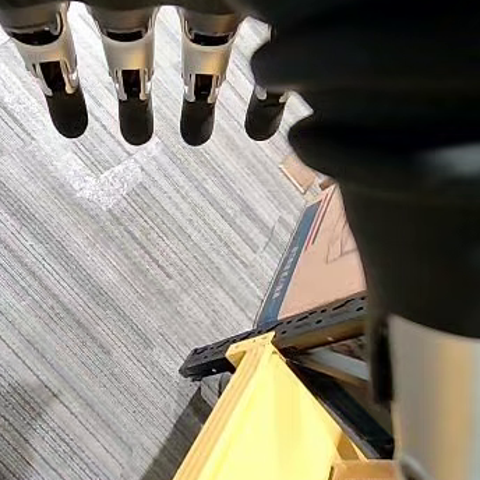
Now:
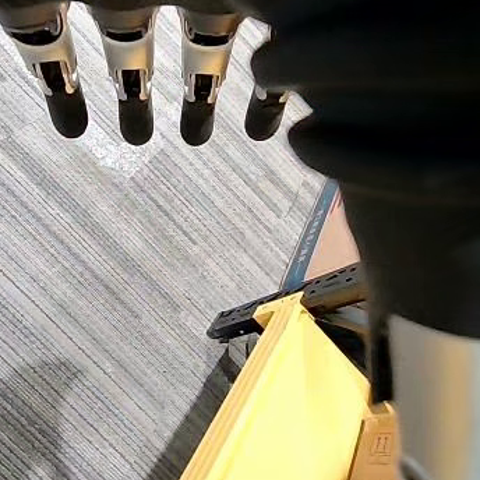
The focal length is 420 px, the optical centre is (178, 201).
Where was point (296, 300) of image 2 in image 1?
[268, 340]
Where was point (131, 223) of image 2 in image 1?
[106, 256]
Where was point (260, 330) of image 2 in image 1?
[232, 369]
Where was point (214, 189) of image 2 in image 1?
[191, 222]
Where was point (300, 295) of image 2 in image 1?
[272, 335]
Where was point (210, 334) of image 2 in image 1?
[182, 372]
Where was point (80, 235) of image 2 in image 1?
[53, 267]
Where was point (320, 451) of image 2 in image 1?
out of view
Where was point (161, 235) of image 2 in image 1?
[136, 268]
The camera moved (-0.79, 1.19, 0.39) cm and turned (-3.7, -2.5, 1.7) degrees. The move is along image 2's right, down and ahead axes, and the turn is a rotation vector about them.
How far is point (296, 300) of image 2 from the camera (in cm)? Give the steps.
Match in image 1: (268, 340)
Lens distortion: small
Without the rotation = (268, 340) rotated by (3.7, 2.5, -1.7) degrees = (289, 309)
Parallax in y = 309 - 300 = 9 px, too small to triangulate
Estimated depth: about 57.2 cm
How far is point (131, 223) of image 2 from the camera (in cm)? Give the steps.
Match in image 1: (106, 256)
Lens distortion: small
Without the rotation = (106, 256) rotated by (3.7, 2.5, -1.7) degrees = (126, 230)
Parallax in y = 230 - 223 = 7 px, too small to triangulate
Estimated depth: about 71.7 cm
